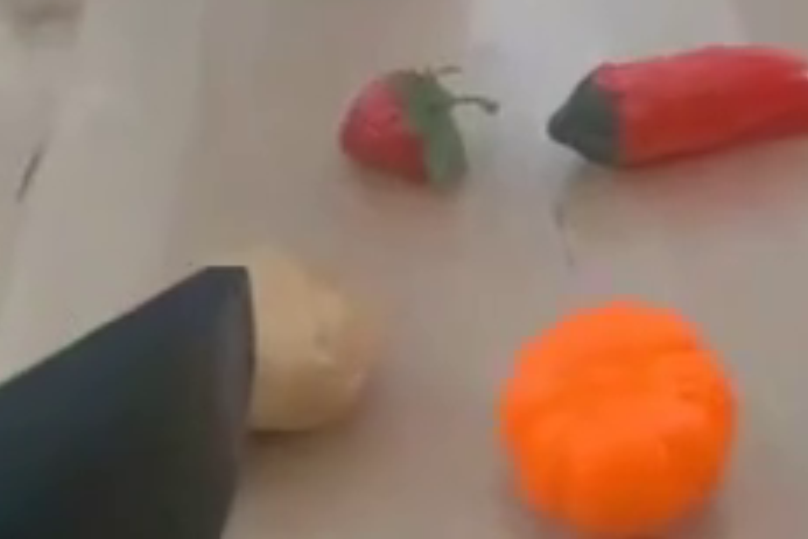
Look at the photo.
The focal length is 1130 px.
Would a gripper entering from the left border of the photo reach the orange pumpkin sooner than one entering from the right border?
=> no
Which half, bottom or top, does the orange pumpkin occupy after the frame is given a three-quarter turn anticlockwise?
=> bottom
